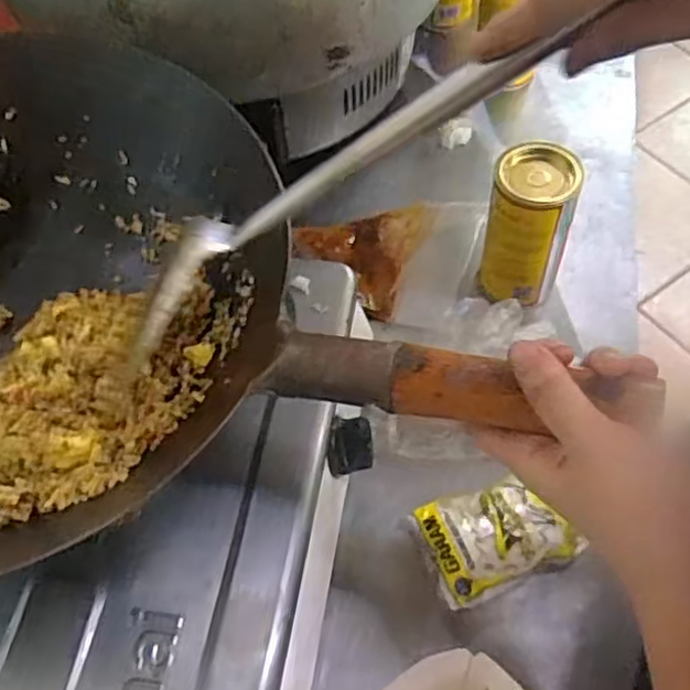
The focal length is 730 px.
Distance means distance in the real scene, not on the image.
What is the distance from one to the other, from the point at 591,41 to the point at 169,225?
0.322 metres

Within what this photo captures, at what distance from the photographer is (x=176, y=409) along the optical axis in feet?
1.447

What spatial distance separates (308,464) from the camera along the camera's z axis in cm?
50.5

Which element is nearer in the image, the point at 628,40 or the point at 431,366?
the point at 628,40

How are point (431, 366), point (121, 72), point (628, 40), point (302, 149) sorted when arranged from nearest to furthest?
point (628, 40), point (431, 366), point (121, 72), point (302, 149)

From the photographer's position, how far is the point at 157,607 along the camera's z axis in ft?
1.459

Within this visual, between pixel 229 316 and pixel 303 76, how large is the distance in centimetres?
27.1

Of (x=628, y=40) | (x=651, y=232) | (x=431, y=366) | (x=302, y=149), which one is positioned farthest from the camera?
(x=651, y=232)

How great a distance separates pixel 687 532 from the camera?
1.024 feet

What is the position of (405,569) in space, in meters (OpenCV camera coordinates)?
(0.048, 0.181, 0.588)

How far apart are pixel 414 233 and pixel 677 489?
1.455 feet

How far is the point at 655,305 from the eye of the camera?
5.498 feet

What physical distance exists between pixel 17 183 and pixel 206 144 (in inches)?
6.34

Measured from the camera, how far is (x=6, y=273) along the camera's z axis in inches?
21.71

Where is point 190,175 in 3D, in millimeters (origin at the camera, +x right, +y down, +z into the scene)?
(-110, -120, 518)

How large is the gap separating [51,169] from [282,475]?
0.957ft

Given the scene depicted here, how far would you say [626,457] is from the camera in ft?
1.062

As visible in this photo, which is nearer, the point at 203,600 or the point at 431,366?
the point at 431,366

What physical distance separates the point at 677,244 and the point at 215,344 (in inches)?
63.43

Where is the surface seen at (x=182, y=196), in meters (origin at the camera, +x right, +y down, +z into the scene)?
(-0.116, -0.106, 0.523)

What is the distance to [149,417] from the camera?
43.8cm

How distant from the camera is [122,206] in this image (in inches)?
21.51
